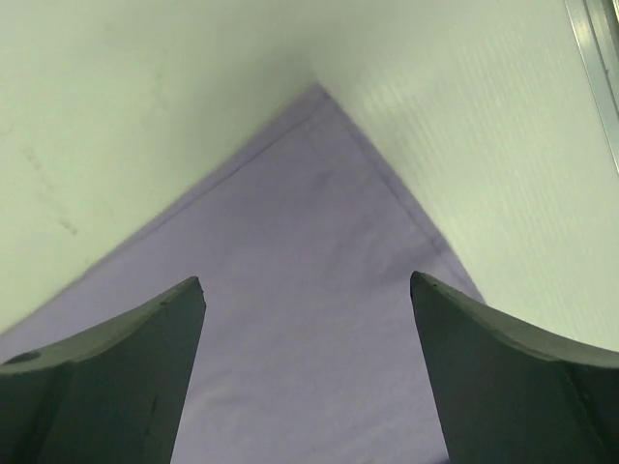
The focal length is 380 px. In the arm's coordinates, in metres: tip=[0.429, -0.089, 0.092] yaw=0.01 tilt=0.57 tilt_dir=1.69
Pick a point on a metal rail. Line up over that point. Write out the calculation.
Metal rail: at (595, 58)
Going straight down, the gripper lands at: (318, 225)
Offset right in the picture ≈ 0.139 m
Offset up in the picture ≈ 0.089 m
Picture right, in the arm's axes = (cos(yaw), sin(yaw)) = (cos(0.01), sin(0.01)) = (1.000, 0.010)
Picture up, in the arm's axes = (-sin(yaw), cos(yaw)) = (-0.010, 1.000)
Move = offset right · picture right + offset up · picture up = 0.139 · (1.000, 0.010) + 0.089 · (-0.010, 1.000) = (0.138, 0.090) m
Target = tip + move = (0.429, -0.089) + (0.138, 0.090) = (0.567, 0.001) m
Length of the move = √(0.138² + 0.090²) = 0.165 m
Lined up to begin with (within 0.02 m)? 0.165 ≥ 0.02, so no
